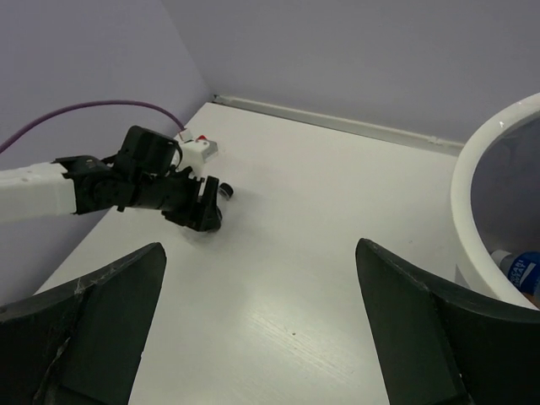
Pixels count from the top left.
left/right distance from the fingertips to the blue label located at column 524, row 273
Roughly 0.295 m right for the blue label located at column 524, row 273.
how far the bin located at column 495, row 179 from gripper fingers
Something like 0.276 m.
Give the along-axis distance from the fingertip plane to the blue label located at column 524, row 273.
Approx. 0.099 m.
